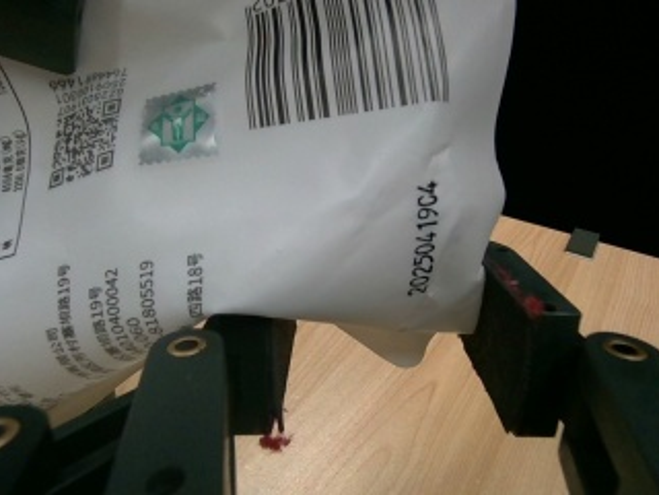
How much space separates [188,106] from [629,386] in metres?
0.079

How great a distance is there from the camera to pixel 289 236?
69mm

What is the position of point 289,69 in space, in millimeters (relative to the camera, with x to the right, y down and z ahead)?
(-6, -28, 71)

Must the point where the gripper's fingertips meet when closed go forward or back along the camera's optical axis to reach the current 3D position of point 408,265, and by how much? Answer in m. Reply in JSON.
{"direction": "back", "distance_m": 0.038}

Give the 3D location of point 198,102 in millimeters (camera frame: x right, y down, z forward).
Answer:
(-22, -24, 74)

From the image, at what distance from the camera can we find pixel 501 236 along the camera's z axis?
38.1 centimetres

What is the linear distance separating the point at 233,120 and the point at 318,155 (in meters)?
0.015

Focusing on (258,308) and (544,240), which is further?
(544,240)

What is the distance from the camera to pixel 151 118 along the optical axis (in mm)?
76

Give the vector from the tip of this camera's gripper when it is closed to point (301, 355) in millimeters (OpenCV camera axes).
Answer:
(-27, 55, 144)

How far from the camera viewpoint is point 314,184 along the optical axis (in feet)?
0.229

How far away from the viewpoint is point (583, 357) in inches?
2.71

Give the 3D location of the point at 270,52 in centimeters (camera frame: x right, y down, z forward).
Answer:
(-0.9, -3.1, 7.1)

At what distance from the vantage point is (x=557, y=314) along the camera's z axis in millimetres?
71

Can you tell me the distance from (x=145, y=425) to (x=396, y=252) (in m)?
0.044

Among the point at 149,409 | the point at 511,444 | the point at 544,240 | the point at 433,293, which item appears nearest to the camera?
the point at 149,409

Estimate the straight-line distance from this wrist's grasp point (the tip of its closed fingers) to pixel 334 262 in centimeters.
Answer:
4.5

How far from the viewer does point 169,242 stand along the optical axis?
0.242 feet

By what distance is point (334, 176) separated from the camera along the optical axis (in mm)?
69

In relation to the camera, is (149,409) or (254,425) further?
(254,425)

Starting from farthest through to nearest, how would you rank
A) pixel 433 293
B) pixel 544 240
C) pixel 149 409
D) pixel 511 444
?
pixel 544 240 → pixel 511 444 → pixel 433 293 → pixel 149 409

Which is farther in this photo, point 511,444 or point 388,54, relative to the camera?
point 511,444

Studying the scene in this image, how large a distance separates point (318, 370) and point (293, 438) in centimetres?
4.5

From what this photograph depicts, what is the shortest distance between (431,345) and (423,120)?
0.705 feet

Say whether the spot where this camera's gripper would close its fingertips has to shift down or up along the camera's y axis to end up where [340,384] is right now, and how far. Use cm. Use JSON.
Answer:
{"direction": "down", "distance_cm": 6.6}

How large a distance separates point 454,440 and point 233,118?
0.631 ft

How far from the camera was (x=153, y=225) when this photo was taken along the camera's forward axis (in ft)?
0.244
